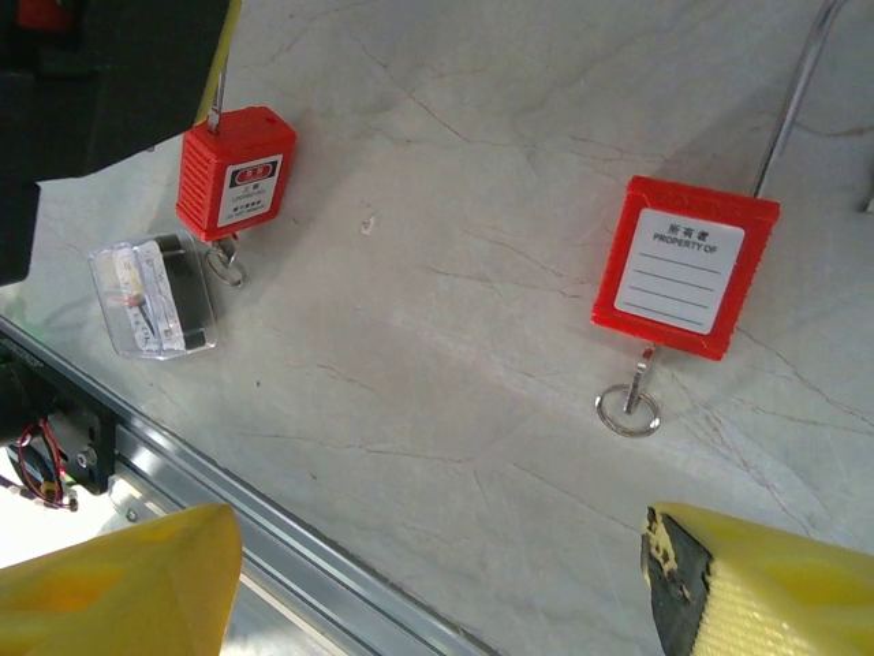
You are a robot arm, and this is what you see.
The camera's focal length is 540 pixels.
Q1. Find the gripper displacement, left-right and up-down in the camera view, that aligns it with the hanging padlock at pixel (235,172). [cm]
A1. left: 7.6 cm; up: 3.7 cm

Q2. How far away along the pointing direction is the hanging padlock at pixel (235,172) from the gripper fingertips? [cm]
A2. about 13.9 cm

